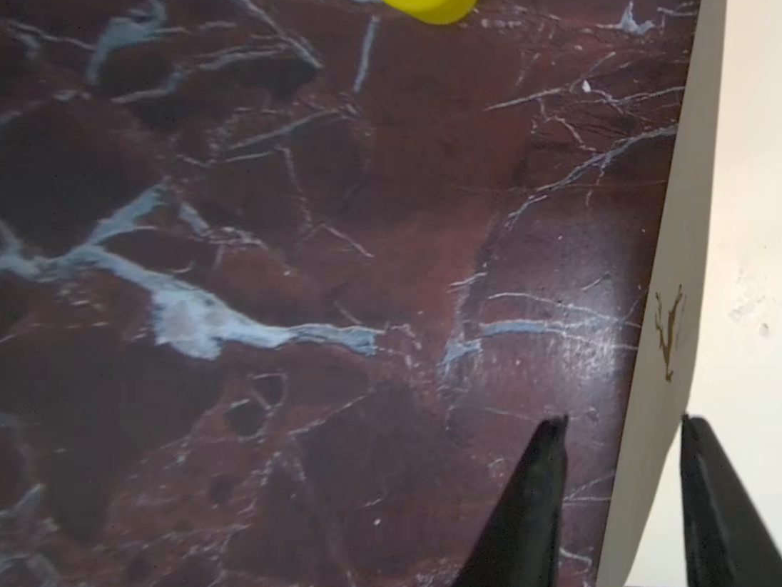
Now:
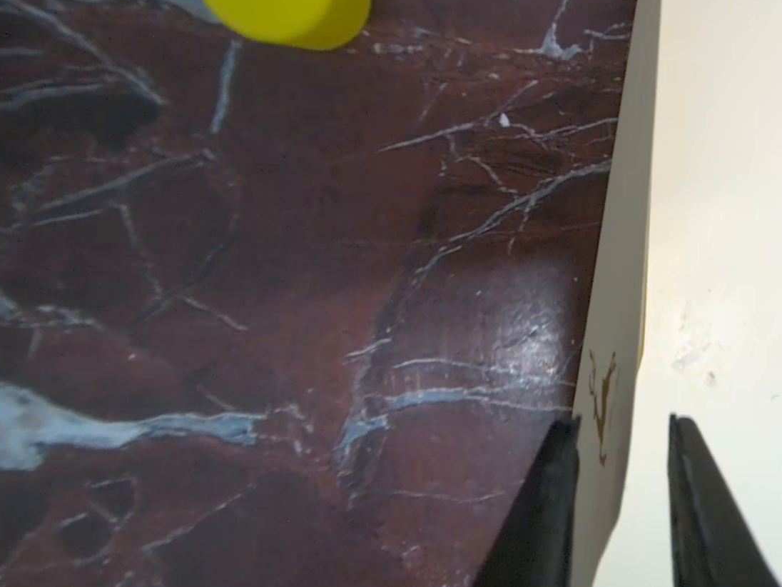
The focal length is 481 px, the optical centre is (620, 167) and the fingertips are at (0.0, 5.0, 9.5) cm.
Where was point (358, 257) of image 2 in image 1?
[463, 200]
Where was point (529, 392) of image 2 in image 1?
[600, 329]
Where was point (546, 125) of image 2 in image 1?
[622, 91]
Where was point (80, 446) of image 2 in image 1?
[246, 343]
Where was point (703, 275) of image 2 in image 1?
[760, 233]
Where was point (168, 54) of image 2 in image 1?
[325, 27]
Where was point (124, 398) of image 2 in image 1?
[280, 307]
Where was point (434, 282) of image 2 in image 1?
[524, 225]
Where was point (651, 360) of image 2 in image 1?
[710, 307]
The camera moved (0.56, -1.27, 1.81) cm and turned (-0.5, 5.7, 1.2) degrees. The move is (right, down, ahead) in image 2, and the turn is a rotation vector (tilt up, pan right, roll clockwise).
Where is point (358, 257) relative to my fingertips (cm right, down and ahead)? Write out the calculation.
Match in image 1: (463, 200)
Lens distortion: small
With the camera's turn undone = (463, 200) rotated by (0.5, -5.7, -1.2) degrees = (409, 201)
Parallax in y = 201 - 257 = -56 px
Pixels from centre = 201 - 167 = 34 px
Depth = (focal length · move down - pixels from centre · move ahead) / parallax = (481 · (-1.27) - 34 · 1.81) / (-56) = (-610.87 - 61.54) / (-56) = -672.41 / (-56) = 12.0 cm
Right of the camera = (x - centre x) · depth / focal length = (358 - 620) · 12.0 / 481 = -6.5 cm
Down from the camera = (y - centre y) · depth / focal length = (257 - 167) · 12.0 / 481 = 2.2 cm
Offset = (right, down, depth) - fingertips = (-6.5, 2.2, 12.0) - (0.0, 5.0, 9.5) = (-6.5, -2.8, 2.5) cm
If I closed now, would that point be between the fingertips? no
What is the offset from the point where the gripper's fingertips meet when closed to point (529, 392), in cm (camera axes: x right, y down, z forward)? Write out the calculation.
Match in image 1: (600, 329)
Lens distortion: small
With the camera's turn undone = (600, 329) rotated by (0.5, -5.7, -1.2) degrees = (555, 327)
Parallax in y = 327 - 392 = -65 px
Pixels from centre = 327 - 167 = 160 px
Depth = (focal length · move down - pixels from centre · move ahead) / parallax = (481 · (-1.27) - 160 · 1.81) / (-65) = (-610.87 - 289.6) / (-65) = -900.47 / (-65) = 13.9 cm
Right of the camera ≈ -2.6 cm
Down from the camera ≈ 6.1 cm
Offset = (right, down, depth) - fingertips = (-2.6, 6.1, 13.9) - (0.0, 5.0, 9.5) = (-2.6, 1.1, 4.4) cm
If I closed now, would that point be between the fingertips? no
